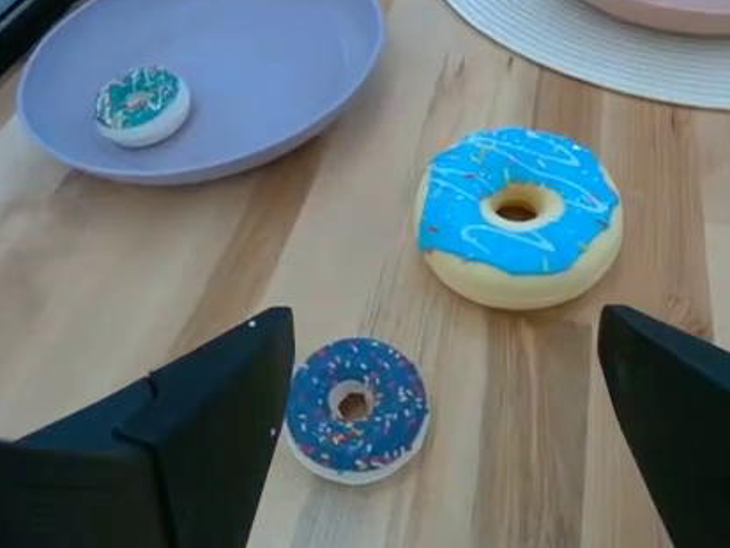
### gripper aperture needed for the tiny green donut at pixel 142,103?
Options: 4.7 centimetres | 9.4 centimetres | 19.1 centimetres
4.7 centimetres

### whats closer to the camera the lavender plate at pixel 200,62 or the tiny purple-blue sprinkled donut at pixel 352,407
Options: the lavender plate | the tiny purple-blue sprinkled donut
the tiny purple-blue sprinkled donut

